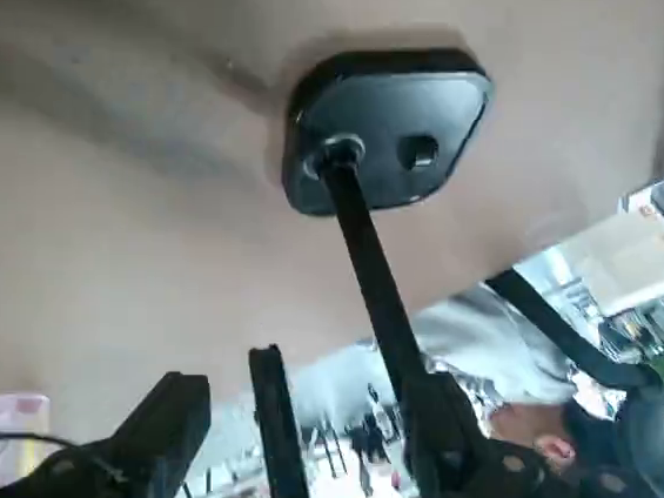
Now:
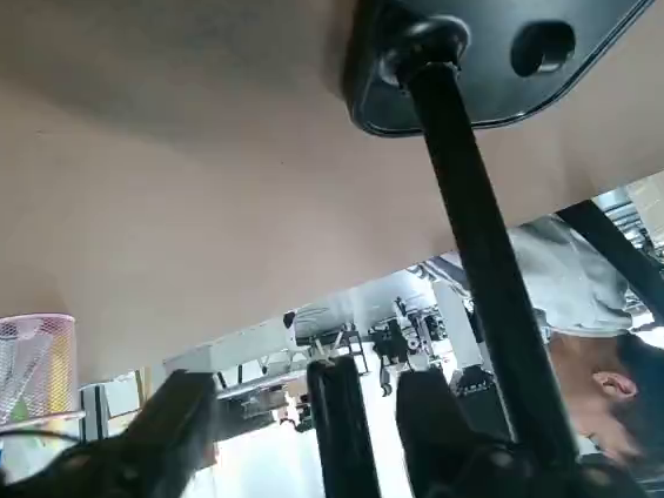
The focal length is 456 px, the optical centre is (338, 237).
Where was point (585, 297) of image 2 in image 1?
[528, 365]
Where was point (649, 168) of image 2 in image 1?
[552, 238]
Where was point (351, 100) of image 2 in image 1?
[288, 192]
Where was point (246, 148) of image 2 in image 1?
[211, 230]
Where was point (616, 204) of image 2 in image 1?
[568, 282]
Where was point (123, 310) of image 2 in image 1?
[96, 390]
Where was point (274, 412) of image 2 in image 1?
out of view
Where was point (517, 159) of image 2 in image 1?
[435, 233]
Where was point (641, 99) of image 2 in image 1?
[518, 183]
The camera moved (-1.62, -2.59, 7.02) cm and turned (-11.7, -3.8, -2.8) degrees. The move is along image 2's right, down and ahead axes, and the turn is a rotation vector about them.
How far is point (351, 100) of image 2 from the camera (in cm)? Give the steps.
Same point in image 1: (288, 192)
Lens distortion: small
Without the rotation = (288, 192) rotated by (11.7, 3.8, 2.8) degrees = (322, 93)
Parallax in x = 322 - 351 = -29 px
Pixels from centre = 322 - 338 = -16 px
Depth = (focal length * move right - pixels from centre * move ahead) / parallax = (456 * (-1.62) - (-16) * 7.02) / (-29) = (-738.72 - (-112.32)) / (-29) = -626.4 / (-29) = 21.6 cm
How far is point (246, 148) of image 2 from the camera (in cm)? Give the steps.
Same point in image 1: (211, 230)
Lens distortion: small
Without the rotation = (211, 230) rotated by (11.7, 3.8, 2.8) degrees = (243, 131)
Parallax in y = 131 - 148 = -17 px
Pixels from centre = 131 - 237 = -106 px
Depth = (focal length * move down - pixels from centre * move ahead) / parallax = (456 * (-2.59) - (-106) * 7.02) / (-17) = (-1181.04 - (-744.12)) / (-17) = -436.92 / (-17) = 25.7 cm
